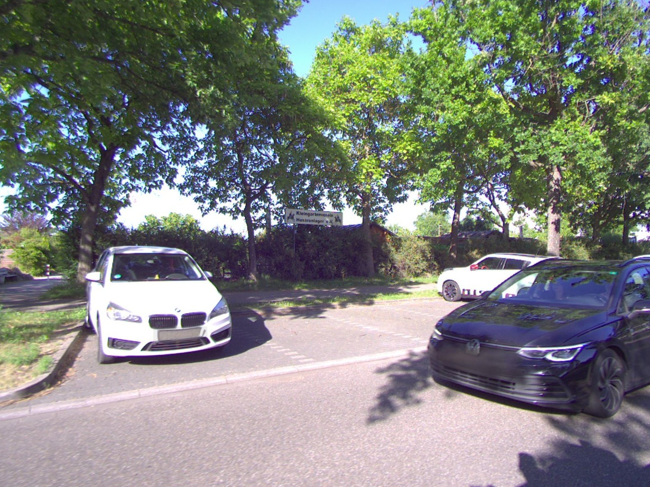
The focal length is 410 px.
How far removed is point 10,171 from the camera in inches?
487

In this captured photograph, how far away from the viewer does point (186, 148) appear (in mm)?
17014

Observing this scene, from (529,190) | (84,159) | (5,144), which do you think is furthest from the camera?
(529,190)

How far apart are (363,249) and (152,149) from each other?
1017cm

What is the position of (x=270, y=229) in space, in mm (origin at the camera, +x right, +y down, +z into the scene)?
(-2382, -579, 17587)

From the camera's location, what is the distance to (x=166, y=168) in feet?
54.5

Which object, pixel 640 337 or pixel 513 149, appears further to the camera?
pixel 513 149

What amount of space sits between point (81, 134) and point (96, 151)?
2133mm

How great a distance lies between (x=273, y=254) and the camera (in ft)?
53.9

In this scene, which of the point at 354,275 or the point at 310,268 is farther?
the point at 354,275

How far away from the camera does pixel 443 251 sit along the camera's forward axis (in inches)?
903

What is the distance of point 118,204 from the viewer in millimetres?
16047

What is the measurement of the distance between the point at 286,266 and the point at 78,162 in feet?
29.3

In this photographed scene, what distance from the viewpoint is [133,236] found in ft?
45.0

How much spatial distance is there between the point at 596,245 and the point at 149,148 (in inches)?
1319

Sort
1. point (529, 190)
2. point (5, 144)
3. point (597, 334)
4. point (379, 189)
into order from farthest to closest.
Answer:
point (379, 189) > point (529, 190) > point (5, 144) > point (597, 334)

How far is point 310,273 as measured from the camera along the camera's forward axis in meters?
17.4

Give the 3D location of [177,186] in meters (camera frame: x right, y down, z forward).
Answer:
(-6.28, -2.35, 17.08)

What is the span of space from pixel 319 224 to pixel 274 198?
7.74 feet

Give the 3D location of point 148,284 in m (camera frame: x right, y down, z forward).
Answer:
(-2.48, 0.56, 5.62)

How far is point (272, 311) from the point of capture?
394 inches

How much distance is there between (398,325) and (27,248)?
28660mm

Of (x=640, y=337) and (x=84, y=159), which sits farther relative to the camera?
(x=84, y=159)
